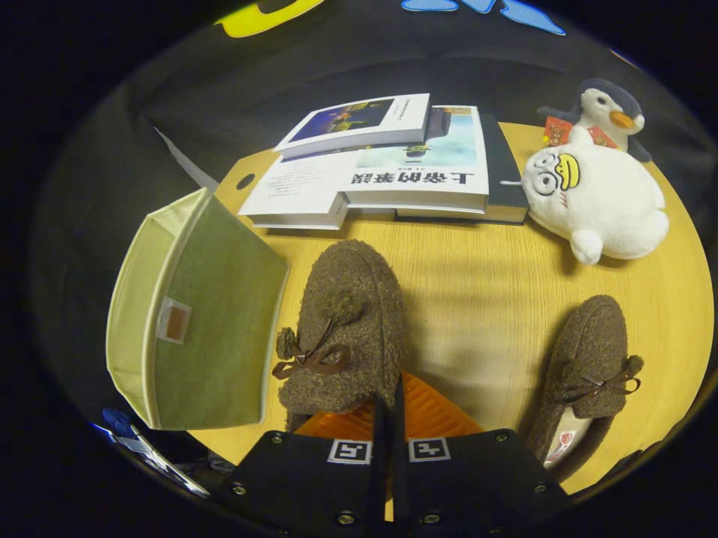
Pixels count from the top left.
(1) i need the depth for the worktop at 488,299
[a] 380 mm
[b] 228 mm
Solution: [b] 228 mm
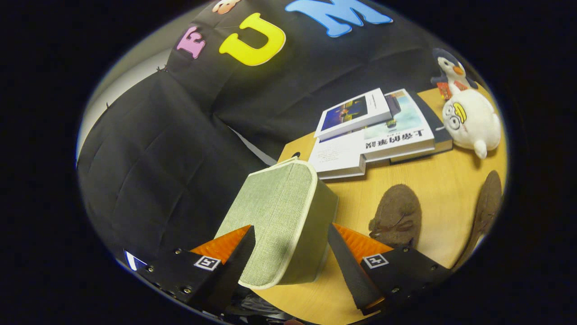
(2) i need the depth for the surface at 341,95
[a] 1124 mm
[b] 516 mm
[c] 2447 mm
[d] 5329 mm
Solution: [b] 516 mm
